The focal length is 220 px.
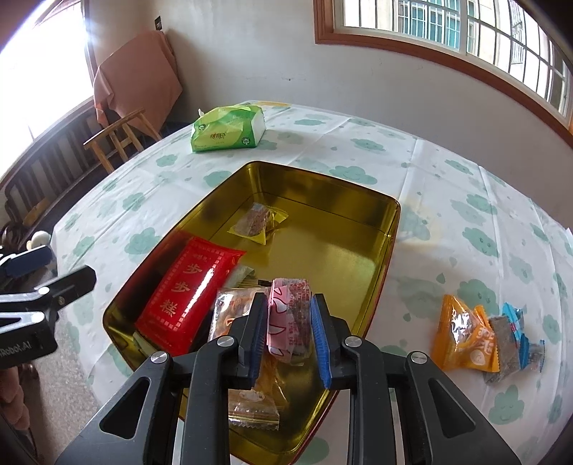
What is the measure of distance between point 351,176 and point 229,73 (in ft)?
5.33

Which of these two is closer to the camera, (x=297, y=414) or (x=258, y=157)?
(x=297, y=414)

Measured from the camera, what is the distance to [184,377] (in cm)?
6.3

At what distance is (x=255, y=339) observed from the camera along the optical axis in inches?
3.19

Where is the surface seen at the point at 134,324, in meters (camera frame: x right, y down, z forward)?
(-0.133, 0.072, 0.149)

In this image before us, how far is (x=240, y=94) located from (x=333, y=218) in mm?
1607

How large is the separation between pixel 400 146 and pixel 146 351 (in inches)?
19.66

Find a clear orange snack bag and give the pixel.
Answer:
[229, 315]

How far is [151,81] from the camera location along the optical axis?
132.5 centimetres

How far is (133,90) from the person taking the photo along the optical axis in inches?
49.12

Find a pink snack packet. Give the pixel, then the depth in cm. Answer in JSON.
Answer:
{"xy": [290, 315], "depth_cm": 11.1}

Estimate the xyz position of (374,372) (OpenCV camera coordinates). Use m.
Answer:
(0.028, 0.042, 0.058)

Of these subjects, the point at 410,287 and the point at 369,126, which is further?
the point at 369,126

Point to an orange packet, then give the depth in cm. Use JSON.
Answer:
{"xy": [466, 336], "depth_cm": 12.3}

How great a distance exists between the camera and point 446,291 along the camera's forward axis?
0.18 m

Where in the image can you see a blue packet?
(516, 336)

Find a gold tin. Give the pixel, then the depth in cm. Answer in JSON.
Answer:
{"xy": [358, 222], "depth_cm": 23.6}

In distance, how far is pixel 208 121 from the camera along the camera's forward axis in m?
0.36

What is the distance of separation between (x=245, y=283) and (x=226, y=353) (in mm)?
120

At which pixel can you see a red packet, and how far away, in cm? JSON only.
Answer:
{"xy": [186, 290], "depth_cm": 16.2}

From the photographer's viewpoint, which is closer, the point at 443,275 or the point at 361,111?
the point at 443,275

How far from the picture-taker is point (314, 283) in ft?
0.64

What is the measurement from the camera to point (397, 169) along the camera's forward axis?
31.2 cm
